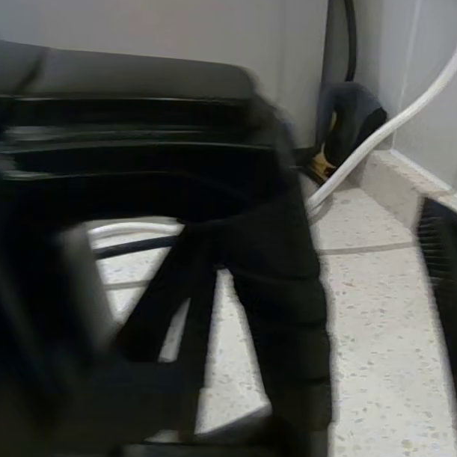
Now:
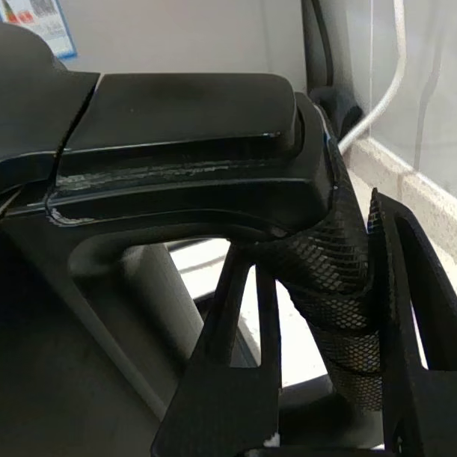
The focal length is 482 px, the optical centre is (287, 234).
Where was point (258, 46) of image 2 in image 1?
[271, 16]
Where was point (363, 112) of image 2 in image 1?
[389, 115]
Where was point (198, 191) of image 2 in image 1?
moved
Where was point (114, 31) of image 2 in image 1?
out of view
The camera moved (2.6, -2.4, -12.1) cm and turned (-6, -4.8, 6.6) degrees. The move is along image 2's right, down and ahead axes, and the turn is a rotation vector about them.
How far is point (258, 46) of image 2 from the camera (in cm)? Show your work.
Same point in image 1: (271, 16)
Lens distortion: small
Corrected for the turn = (271, 16) rotated by (6, 4.8, -6.6) degrees = (282, -46)
Parallax in y = -46 − 46 = -92 px
Pixels from centre = -46 − 234 = -280 px
Depth = (focal length × move down − pixels from centre × move ahead) / parallax = (482 × (-2.4) − (-280) × (-12.1)) / (-92) = (-1156.8 − 3388) / (-92) = -4544.8 / (-92) = 49.4 cm
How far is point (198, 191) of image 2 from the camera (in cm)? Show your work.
Same point in image 1: it moved, so can't triangulate
Depth by eye ≈ 9.1 cm
